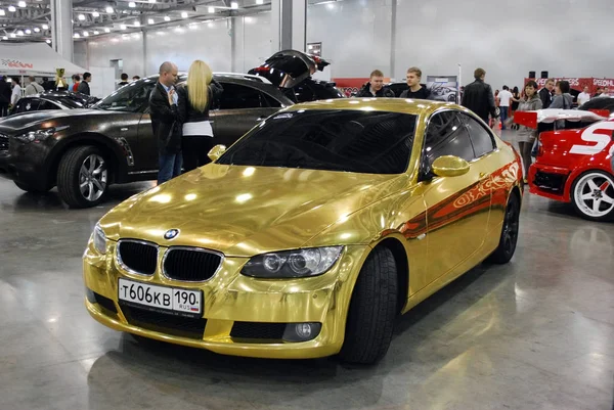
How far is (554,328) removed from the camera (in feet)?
12.5

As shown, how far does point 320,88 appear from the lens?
1051cm

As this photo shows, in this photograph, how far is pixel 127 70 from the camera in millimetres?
45406

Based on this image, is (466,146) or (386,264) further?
(466,146)

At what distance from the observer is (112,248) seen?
3070 millimetres

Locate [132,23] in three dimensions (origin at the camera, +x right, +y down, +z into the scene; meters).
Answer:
(-11.09, -11.58, 41.88)

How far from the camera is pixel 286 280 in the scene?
2746mm

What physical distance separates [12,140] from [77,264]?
2690 mm

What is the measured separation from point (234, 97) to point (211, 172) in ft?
13.6

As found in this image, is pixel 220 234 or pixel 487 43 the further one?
pixel 487 43

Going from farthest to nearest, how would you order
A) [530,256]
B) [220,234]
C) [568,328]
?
[530,256]
[568,328]
[220,234]

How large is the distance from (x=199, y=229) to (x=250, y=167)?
1041 millimetres

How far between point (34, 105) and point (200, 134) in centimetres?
678

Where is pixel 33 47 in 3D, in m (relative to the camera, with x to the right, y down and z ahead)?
(-7.84, -4.52, 18.88)

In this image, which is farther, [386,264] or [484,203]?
[484,203]

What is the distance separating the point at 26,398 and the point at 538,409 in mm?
2193

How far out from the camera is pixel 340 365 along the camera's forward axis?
3.18 metres

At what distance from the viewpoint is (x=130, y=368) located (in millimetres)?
3145

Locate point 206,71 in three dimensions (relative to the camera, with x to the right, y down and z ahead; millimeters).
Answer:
(-941, -1251, 6148)

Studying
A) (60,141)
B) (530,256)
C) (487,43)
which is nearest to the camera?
(530,256)

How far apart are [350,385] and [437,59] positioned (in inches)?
987

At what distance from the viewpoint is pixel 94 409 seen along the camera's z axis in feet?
8.98

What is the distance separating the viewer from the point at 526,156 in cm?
934
